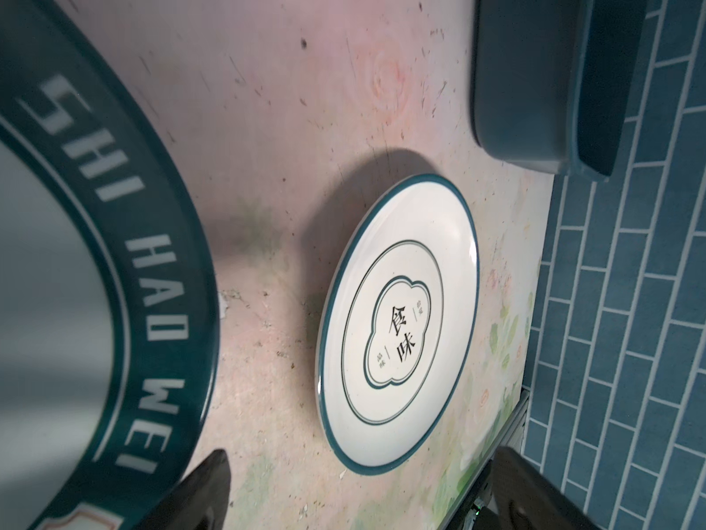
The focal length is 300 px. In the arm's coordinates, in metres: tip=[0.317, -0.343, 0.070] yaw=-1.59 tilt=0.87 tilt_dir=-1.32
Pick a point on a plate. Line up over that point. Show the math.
Plate: at (402, 297)
Going straight down, the gripper lands at: (255, 388)
Offset right in the picture ≈ 0.109 m
Offset up in the picture ≈ 0.016 m
Picture right, in the arm's axes = (cos(yaw), sin(yaw)) = (cos(-1.59), sin(-1.59)) = (-0.019, -1.000)
Picture up, in the arm's axes = (-sin(yaw), cos(yaw)) = (1.000, -0.019)
Move = offset right × picture right + offset up × picture up = 0.109 × (-0.019, -1.000) + 0.016 × (1.000, -0.019) = (0.014, -0.109) m
Target = tip + move = (0.317, -0.343) + (0.014, -0.109) = (0.331, -0.452) m
Length of the move = √(0.014² + (-0.109)²) = 0.110 m
Lined up before moving (within 0.02 m)? 0.110 ≥ 0.02, so no
